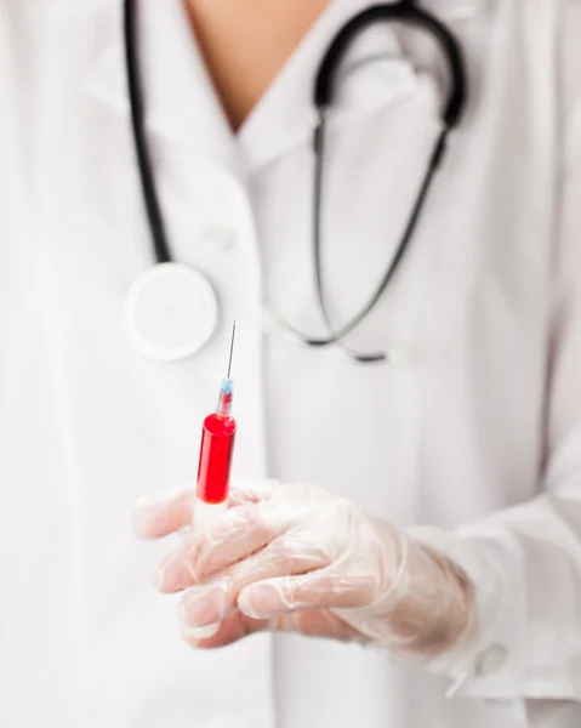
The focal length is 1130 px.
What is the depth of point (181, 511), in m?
0.541
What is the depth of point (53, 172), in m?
0.658
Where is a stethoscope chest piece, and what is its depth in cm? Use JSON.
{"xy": [170, 312], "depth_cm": 61.1}
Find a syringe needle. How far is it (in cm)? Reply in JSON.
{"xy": [232, 346], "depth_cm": 60.5}
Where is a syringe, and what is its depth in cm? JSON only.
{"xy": [216, 454], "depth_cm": 48.4}
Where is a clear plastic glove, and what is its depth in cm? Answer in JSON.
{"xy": [306, 572], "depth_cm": 55.2}
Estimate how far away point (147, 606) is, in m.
0.648
